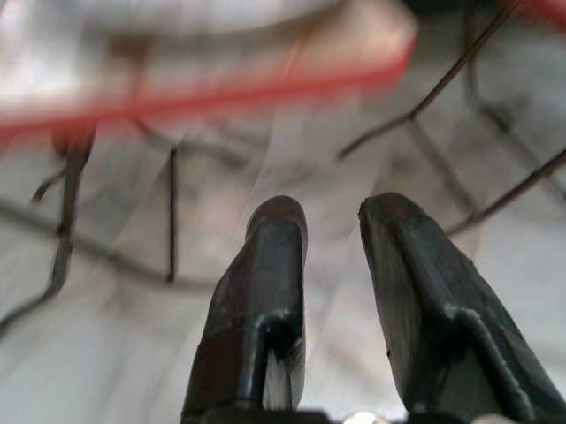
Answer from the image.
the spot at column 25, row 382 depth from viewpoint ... 76.7 centimetres
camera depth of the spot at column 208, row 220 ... 95.4 centimetres
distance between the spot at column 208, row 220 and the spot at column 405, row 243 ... 90.8 centimetres
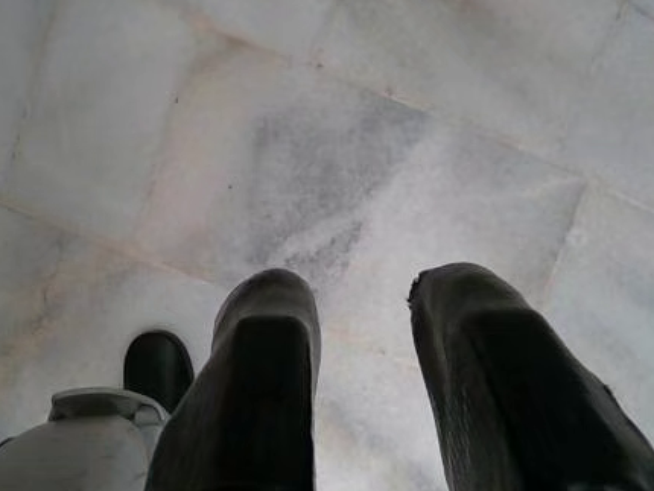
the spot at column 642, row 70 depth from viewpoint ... 65.0 centimetres
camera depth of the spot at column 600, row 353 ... 64.8 centimetres
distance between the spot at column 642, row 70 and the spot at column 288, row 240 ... 40.5 centimetres
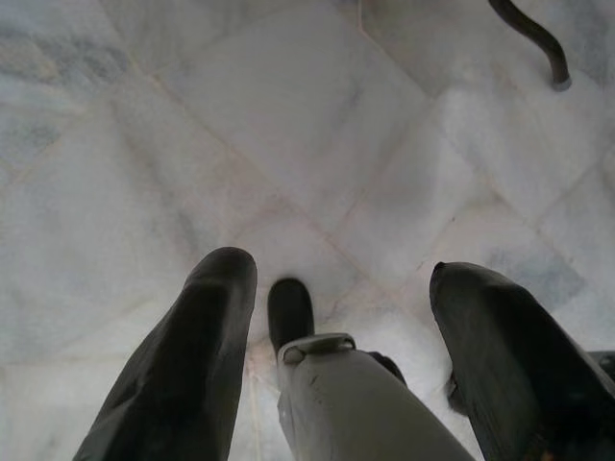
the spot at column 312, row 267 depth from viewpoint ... 61.2 centimetres
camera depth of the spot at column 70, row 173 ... 58.0 centimetres
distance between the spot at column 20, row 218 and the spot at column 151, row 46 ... 32.4 centimetres
